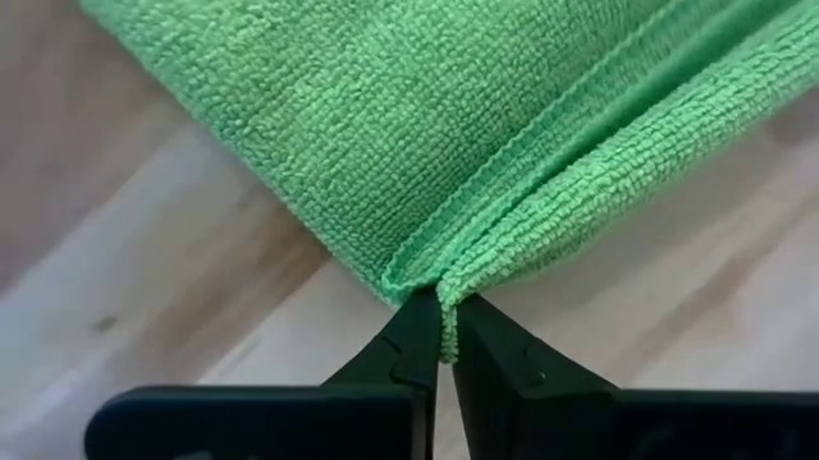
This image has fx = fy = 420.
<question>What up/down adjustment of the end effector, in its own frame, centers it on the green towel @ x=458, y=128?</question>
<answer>4.5 cm up</answer>
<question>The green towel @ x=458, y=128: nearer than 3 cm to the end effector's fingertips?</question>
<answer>no</answer>
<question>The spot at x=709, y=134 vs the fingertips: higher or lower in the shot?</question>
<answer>higher</answer>
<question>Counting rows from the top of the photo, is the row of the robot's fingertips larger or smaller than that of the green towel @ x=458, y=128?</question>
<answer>larger</answer>
